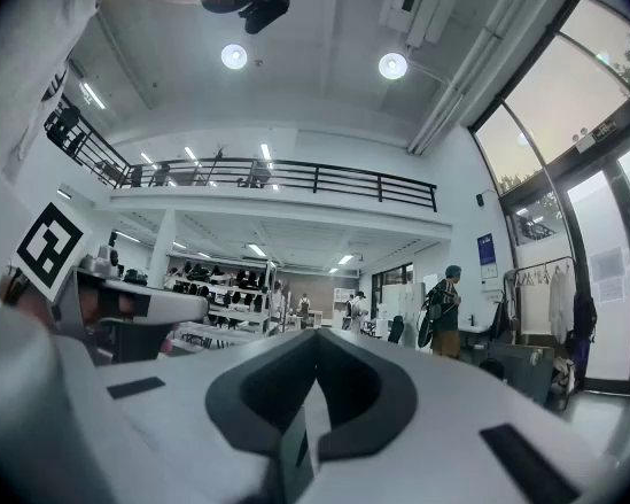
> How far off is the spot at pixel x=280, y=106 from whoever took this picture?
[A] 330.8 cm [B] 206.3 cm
A
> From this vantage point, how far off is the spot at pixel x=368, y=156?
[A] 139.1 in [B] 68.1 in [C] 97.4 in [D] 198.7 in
A
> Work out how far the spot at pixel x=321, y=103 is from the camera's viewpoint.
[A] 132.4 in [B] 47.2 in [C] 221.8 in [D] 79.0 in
A
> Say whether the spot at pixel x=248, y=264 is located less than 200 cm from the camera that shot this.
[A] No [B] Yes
A
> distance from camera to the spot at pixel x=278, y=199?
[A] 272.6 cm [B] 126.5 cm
A
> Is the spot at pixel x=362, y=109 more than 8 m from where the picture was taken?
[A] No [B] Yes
A
